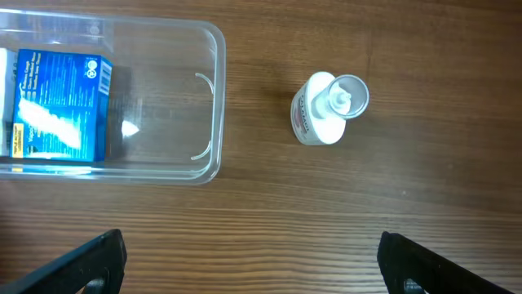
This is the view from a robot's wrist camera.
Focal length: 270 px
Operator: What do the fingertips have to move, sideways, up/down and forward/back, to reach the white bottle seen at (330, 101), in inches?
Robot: right by 2.0 in, up by 0.9 in and forward by 4.3 in
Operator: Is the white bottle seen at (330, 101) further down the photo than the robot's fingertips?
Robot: no
